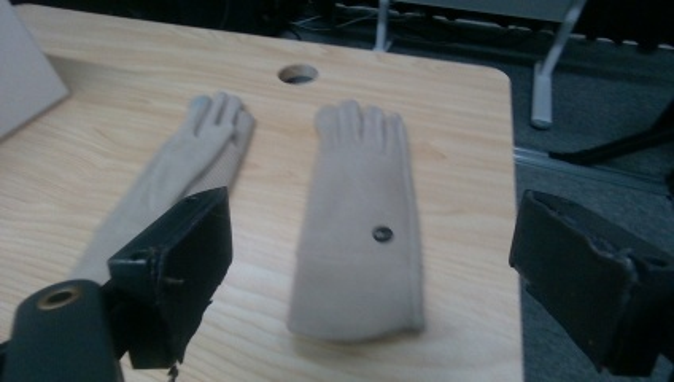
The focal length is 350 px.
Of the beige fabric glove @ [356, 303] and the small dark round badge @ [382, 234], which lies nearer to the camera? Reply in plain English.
The beige fabric glove is closer.
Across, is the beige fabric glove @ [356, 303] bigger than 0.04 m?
Yes.
